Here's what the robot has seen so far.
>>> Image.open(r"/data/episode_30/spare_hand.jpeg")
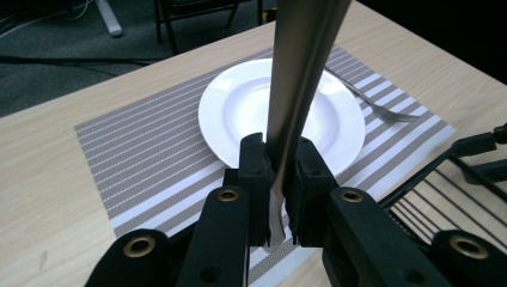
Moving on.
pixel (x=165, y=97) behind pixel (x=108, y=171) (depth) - 0.075 m
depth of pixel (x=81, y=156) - 0.317 m
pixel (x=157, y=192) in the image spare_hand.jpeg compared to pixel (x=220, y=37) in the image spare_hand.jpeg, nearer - pixel (x=157, y=192) in the image spare_hand.jpeg
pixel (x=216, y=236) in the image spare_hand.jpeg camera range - 0.057 m
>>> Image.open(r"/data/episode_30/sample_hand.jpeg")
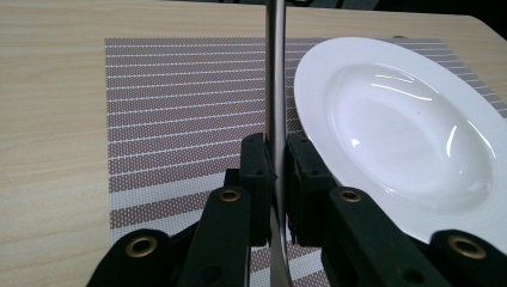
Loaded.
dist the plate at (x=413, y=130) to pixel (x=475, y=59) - 0.248 m
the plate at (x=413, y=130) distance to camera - 0.247 m
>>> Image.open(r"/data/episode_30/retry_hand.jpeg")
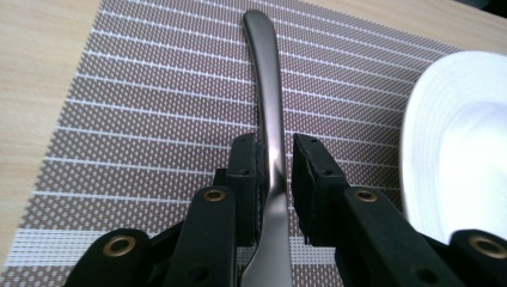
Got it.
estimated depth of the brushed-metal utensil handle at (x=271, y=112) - 0.111 m
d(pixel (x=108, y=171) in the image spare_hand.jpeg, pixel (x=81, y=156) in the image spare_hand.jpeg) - 0.043 m
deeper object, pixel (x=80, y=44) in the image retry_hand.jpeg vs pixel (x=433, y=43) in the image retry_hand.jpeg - pixel (x=433, y=43) in the image retry_hand.jpeg
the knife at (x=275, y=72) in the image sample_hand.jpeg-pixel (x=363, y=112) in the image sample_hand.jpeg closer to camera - the knife at (x=275, y=72) in the image sample_hand.jpeg
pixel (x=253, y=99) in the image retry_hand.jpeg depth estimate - 0.133 m
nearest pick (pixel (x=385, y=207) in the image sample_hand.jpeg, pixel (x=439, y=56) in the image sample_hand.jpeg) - pixel (x=385, y=207) in the image sample_hand.jpeg
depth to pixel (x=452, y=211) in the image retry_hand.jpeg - 0.134 m
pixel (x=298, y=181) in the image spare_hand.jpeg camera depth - 0.082 m
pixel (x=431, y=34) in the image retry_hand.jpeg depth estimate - 0.213 m
